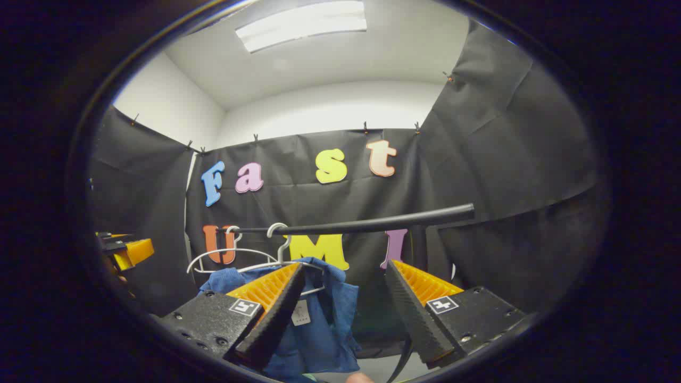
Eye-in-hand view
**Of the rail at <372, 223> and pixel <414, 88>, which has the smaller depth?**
The rail at <372, 223>

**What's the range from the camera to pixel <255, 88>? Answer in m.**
1.41m

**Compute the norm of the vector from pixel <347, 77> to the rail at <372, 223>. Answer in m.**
2.10m

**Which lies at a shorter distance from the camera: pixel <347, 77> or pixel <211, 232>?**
Pixel <211, 232>

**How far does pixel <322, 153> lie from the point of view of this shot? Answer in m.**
1.07m

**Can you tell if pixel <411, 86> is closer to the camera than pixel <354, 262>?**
No

